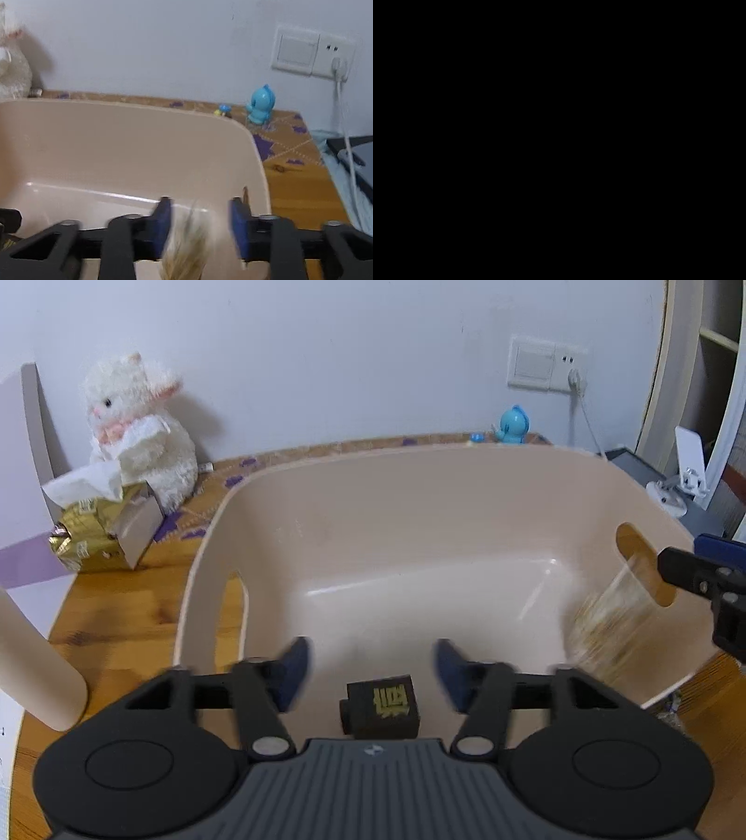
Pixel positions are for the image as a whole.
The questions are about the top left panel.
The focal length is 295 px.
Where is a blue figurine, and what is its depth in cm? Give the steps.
Position in the image: (261, 104)
Edge pixels: (254, 124), (266, 85)
Size in the image = sqrt((266 - 254)^2 + (124 - 85)^2) = 41 px
Actual size: about 7.6 cm
Depth = focal length * actual size / size in the image = 295 * 7.6 / 41 = 54.7 cm
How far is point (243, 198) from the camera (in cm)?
25.7
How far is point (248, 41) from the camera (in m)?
0.547
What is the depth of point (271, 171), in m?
0.420
